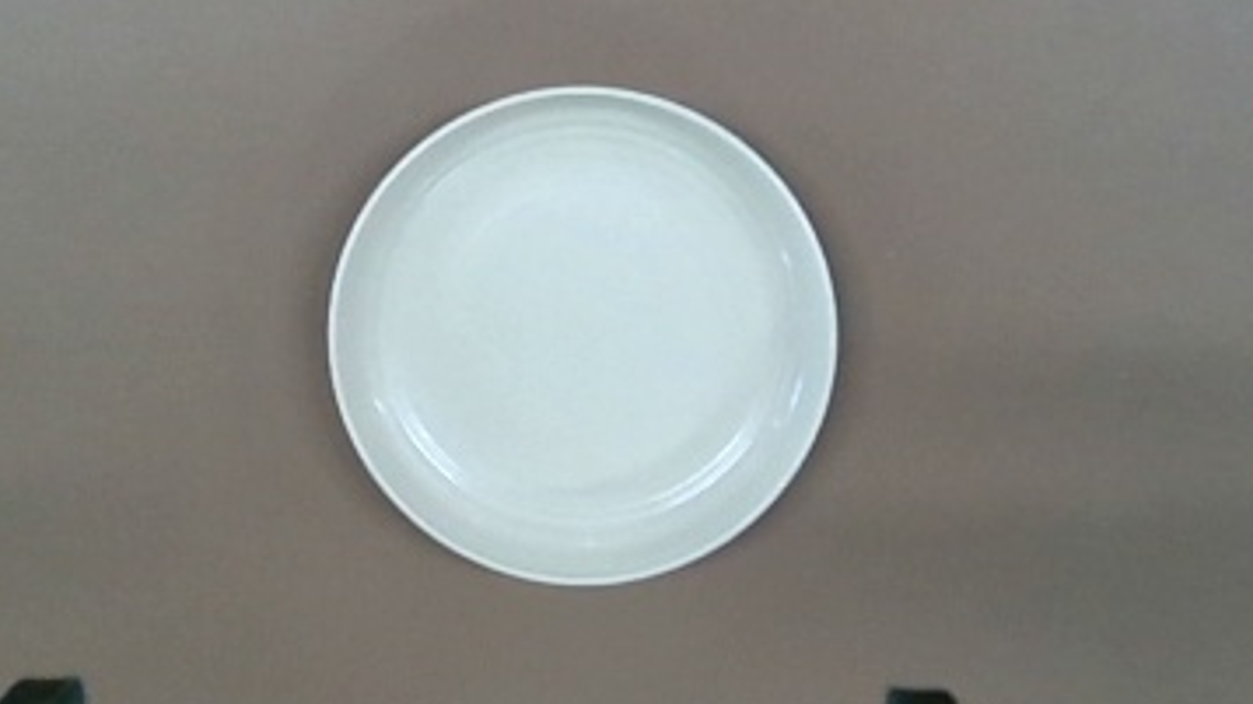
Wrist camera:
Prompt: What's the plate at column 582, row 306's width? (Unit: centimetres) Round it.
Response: 20 cm

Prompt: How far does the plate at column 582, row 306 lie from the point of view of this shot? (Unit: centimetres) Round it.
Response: 54 cm

